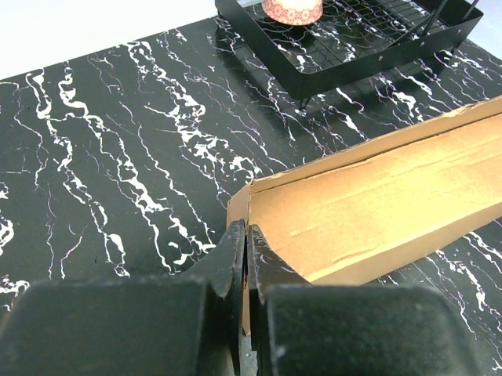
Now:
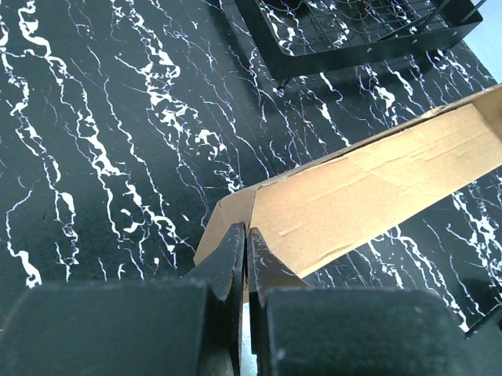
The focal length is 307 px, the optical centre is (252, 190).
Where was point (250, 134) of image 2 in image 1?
[282, 154]
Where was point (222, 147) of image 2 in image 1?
[257, 170]
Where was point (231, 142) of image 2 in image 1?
[265, 164]
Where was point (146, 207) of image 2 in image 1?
[192, 237]
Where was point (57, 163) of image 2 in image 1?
[103, 207]
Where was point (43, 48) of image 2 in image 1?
[81, 110]
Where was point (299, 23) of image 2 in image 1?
[306, 51]
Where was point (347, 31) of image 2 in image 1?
[353, 49]
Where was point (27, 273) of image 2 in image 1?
hidden
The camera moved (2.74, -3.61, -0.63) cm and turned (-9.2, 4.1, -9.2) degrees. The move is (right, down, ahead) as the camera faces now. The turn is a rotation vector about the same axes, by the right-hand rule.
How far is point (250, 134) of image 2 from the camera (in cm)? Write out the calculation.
Match in image 1: (282, 154)
Lens distortion: small
With the camera's turn undone = (282, 154) rotated by (9.2, -4.1, 9.2) degrees = (270, 107)
Disparity in y = 107 - 134 = -27 px
Pixels from centre = 107 - 190 = -83 px
Depth = (focal length * move down - pixels from centre * move ahead) / disparity = (307 * (-3.61) - (-83) * (-0.63)) / (-27) = (-1108.27 - 52.29) / (-27) = -1160.56 / (-27) = 43.0 cm
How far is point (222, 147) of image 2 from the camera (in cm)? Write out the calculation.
Match in image 1: (257, 170)
Lens distortion: small
With the camera's turn undone = (257, 170) rotated by (9.2, -4.1, 9.2) degrees = (242, 119)
Disparity in y = 119 - 147 = -28 px
Pixels from centre = 119 - 190 = -71 px
Depth = (focal length * move down - pixels from centre * move ahead) / disparity = (307 * (-3.61) - (-71) * (-0.63)) / (-28) = (-1108.27 - 44.73) / (-28) = -1153 / (-28) = 41.2 cm
